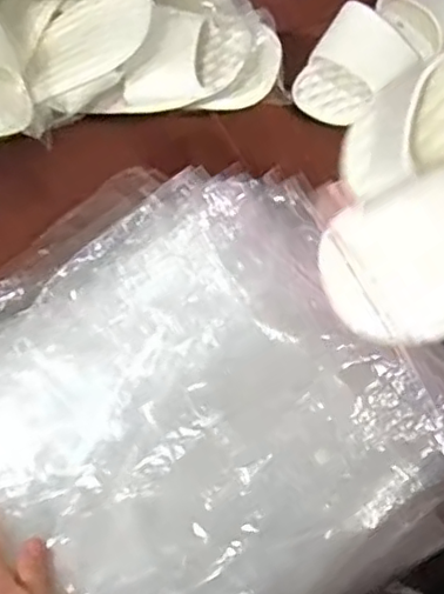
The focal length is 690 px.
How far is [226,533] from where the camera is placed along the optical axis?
503 millimetres

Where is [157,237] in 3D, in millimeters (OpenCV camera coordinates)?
(-50, -48, 604)

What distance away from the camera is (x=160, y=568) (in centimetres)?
48.5

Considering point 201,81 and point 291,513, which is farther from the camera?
point 201,81

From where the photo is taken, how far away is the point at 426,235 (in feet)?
1.60

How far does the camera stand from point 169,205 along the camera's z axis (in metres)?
0.61

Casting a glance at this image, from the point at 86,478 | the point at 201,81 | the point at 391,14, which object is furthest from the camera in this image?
the point at 391,14

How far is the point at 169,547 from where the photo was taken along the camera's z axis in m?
0.49

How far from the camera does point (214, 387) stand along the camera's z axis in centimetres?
57.0

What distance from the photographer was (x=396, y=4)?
2.695 ft

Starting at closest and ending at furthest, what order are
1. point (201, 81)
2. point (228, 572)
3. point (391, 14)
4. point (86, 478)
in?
point (228, 572) < point (86, 478) < point (201, 81) < point (391, 14)

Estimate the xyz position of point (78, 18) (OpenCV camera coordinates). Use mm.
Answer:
(-133, -266, 735)

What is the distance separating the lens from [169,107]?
744 millimetres

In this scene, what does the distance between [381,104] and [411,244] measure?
13.3cm

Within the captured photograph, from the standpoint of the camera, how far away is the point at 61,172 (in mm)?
766

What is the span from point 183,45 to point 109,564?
19.51 inches

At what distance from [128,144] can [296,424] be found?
0.38 meters

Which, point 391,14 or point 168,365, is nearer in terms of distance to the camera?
point 168,365

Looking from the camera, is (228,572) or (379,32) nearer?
(228,572)

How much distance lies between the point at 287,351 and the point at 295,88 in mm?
356

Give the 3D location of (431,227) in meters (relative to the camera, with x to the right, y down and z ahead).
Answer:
(0.150, -0.049, 0.484)

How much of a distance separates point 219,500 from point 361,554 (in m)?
0.12

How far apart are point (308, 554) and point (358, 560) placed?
40mm
